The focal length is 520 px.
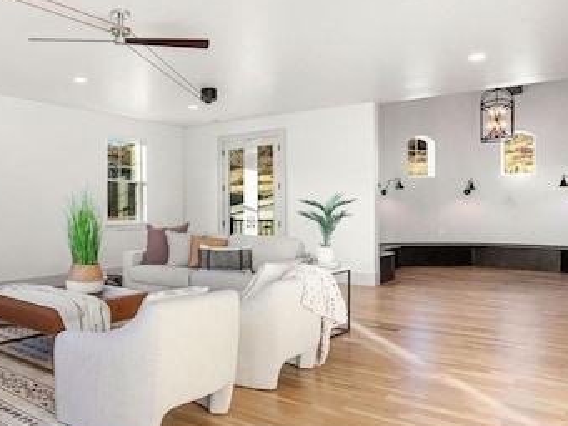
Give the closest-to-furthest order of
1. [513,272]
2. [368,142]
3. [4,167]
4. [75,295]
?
[75,295] < [4,167] < [368,142] < [513,272]

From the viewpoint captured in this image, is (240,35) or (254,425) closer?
(254,425)

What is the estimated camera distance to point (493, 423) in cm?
311

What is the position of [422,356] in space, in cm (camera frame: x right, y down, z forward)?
(106, 115, 438)

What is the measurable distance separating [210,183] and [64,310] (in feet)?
19.2

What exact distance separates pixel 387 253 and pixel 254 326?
5669 millimetres

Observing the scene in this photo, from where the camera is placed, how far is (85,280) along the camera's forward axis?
4.20 m

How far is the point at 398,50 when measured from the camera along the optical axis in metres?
5.29

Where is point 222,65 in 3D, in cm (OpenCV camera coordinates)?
(-67, -155, 541)

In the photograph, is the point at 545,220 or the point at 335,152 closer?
the point at 335,152

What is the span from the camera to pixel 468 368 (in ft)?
13.5

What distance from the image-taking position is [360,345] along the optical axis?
4.65 m

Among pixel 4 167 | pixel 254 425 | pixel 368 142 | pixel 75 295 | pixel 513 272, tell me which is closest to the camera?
pixel 254 425

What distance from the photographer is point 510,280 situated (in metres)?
9.15

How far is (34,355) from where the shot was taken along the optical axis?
380cm

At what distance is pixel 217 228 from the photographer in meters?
9.21

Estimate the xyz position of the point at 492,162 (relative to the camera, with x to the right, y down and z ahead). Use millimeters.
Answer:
(4001, -1007, 11190)

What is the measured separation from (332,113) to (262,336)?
5434mm

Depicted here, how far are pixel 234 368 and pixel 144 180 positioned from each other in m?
6.28

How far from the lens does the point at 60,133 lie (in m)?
7.06

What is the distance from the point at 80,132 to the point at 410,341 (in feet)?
17.7

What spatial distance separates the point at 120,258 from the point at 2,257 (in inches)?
83.2

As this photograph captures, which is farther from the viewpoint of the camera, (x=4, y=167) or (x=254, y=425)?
(x=4, y=167)
